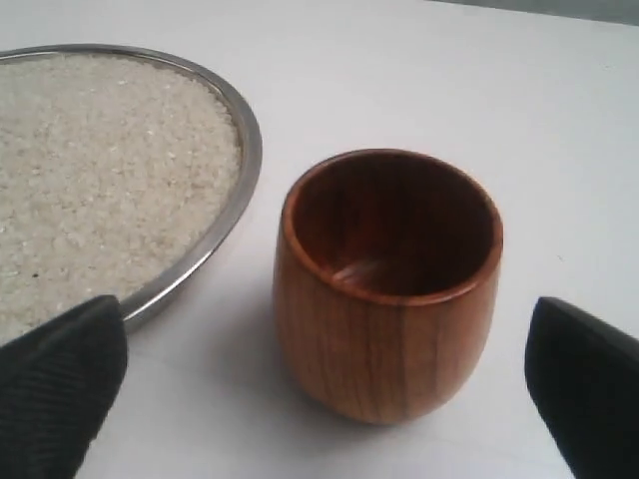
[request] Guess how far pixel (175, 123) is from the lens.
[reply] 0.262m.
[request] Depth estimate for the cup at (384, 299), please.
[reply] 0.126m.
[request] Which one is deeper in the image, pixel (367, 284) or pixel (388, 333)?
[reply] Pixel (367, 284).
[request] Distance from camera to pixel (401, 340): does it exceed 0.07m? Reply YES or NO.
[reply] YES.
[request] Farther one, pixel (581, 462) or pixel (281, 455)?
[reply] Pixel (281, 455).
